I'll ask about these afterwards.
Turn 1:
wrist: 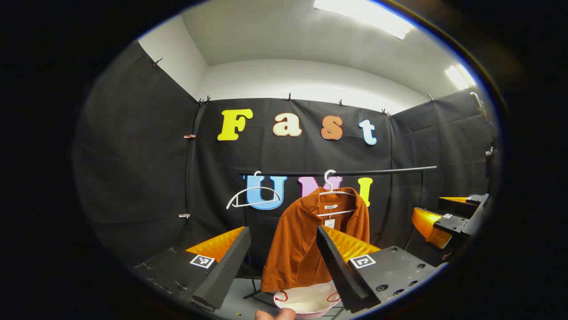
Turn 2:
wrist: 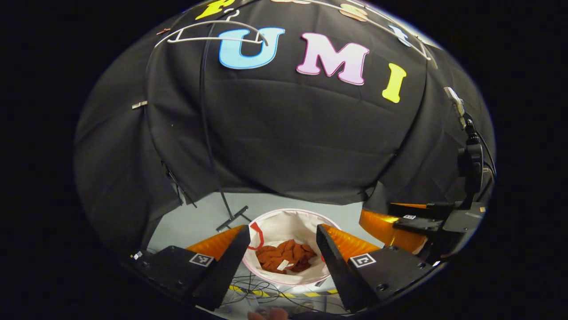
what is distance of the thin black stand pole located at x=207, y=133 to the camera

53.0 centimeters

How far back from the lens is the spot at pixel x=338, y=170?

90.9 centimeters

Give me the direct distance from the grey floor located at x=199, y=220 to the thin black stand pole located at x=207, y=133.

88.2 centimeters

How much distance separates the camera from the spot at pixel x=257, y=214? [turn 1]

99.1 centimeters

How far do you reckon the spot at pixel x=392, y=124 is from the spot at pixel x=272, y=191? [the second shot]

104.5 centimeters

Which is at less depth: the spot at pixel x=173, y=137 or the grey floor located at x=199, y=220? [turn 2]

the spot at pixel x=173, y=137

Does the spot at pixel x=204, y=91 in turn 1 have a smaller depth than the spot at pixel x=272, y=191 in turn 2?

no

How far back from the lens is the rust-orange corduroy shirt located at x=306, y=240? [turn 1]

45.6 centimeters

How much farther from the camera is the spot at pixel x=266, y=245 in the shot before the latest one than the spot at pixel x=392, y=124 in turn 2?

27.7 centimeters

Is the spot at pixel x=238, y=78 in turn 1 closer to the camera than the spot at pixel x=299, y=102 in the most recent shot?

no

